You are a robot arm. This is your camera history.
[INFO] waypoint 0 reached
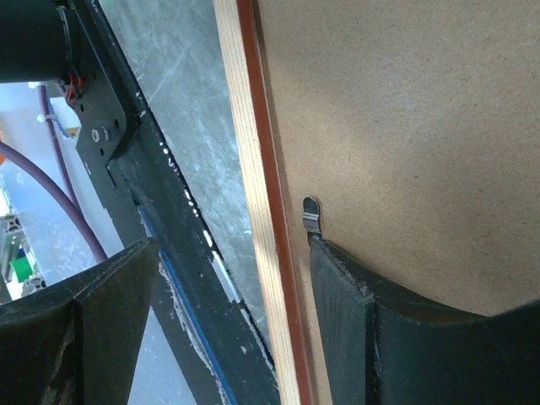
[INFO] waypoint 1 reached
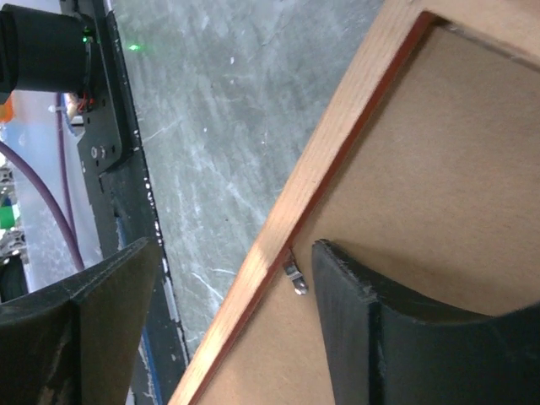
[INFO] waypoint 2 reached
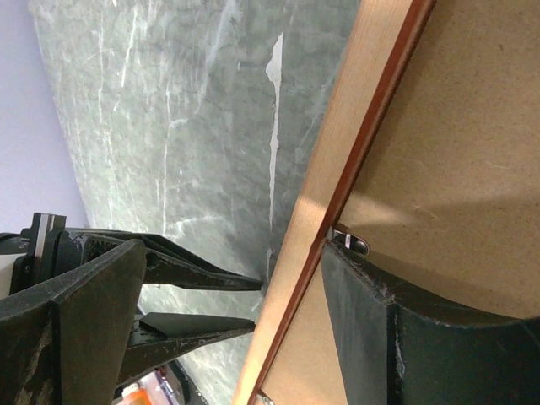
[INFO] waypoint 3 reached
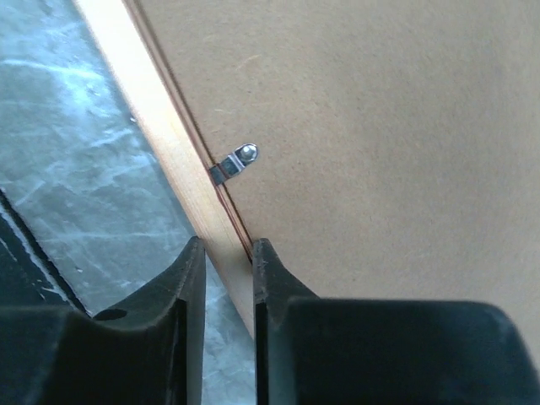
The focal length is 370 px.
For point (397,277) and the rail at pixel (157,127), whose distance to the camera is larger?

Point (397,277)

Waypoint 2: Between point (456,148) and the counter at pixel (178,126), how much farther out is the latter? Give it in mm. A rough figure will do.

About 142 mm

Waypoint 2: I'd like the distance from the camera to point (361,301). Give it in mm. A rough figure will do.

About 99 mm

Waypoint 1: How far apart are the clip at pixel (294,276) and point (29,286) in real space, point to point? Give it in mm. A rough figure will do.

About 670 mm

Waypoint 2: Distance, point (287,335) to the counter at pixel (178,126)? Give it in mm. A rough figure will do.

About 152 mm

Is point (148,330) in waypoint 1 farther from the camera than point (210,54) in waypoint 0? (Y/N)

Y

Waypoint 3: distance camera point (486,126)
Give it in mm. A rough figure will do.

About 151 mm

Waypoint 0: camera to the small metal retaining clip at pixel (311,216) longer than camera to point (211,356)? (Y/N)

N

